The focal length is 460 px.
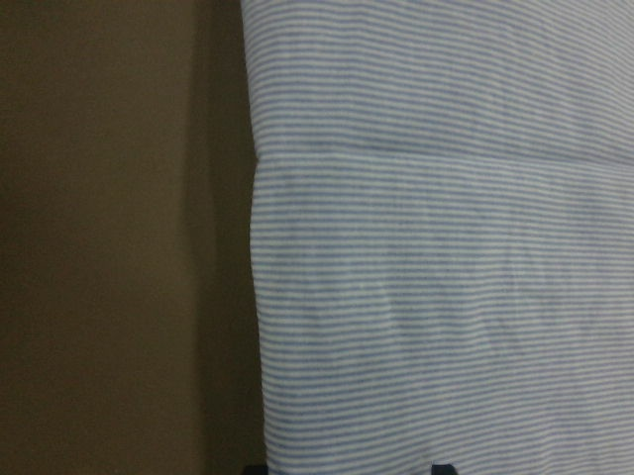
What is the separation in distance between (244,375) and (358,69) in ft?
0.377

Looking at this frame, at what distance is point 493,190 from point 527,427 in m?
0.094

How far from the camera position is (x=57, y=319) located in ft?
0.469

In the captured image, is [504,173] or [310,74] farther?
[504,173]

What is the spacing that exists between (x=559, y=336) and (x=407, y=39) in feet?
0.435

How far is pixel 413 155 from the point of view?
0.170 m

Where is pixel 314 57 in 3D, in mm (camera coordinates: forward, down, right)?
(158, -63, -1)

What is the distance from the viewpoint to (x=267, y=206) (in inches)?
6.01

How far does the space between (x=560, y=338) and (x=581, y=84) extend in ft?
0.361

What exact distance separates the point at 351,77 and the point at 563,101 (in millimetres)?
98

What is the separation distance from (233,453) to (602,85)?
21.7 cm

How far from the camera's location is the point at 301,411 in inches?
5.84

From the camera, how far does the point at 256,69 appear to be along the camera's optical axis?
158mm

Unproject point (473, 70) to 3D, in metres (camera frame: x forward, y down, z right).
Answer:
(0.180, -0.066, 0.061)

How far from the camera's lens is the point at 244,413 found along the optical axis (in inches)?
6.27

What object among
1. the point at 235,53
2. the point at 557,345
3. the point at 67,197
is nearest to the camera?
the point at 67,197

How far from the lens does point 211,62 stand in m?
0.164

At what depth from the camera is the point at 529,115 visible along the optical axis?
18.8cm

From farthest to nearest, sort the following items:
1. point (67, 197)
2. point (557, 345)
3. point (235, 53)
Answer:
1. point (557, 345)
2. point (235, 53)
3. point (67, 197)

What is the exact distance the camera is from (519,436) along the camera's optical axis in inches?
7.00

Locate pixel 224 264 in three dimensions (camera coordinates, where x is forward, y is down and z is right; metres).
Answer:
(0.160, 0.009, -0.032)

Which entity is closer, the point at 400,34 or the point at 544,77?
the point at 400,34

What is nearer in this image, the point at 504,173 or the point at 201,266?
the point at 201,266
